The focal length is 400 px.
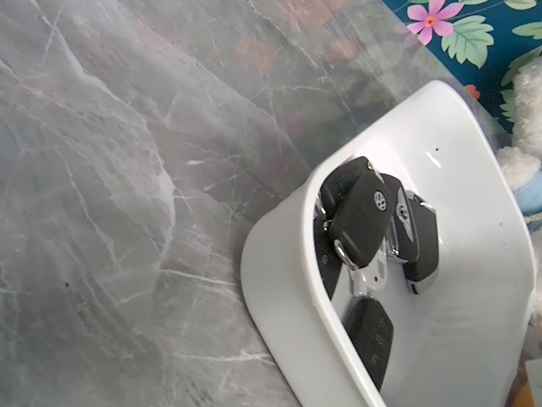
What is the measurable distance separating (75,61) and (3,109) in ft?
0.15

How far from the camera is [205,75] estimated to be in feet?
0.84

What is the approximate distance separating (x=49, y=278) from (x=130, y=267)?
3.7 centimetres

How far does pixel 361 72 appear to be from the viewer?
1.287ft

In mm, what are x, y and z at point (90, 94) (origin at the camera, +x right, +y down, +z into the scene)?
(-92, -51, 197)

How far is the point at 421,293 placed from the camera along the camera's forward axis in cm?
33.4

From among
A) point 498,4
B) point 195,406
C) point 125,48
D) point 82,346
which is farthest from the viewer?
point 498,4

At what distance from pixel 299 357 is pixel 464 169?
22.5 cm

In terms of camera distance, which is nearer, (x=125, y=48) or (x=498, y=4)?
(x=125, y=48)

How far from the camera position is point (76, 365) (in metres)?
0.15

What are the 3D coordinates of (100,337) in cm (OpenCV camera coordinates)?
(-7.5, 5.5, 15.9)

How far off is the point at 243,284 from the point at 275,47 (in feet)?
0.60

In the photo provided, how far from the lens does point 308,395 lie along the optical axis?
201 mm

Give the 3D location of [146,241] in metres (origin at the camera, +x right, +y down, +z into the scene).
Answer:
(-0.063, 0.018, 0.189)

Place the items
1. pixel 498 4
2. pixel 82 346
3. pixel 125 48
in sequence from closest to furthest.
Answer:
pixel 82 346, pixel 125 48, pixel 498 4

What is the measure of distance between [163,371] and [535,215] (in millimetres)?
446

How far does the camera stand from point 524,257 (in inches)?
13.40

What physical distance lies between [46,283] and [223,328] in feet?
0.30

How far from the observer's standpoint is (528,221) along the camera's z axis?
0.47m

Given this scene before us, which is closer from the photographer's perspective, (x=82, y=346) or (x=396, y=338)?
(x=82, y=346)

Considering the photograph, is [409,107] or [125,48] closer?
[125,48]

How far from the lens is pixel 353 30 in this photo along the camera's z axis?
1.337 feet

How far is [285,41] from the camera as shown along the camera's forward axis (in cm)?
32.8
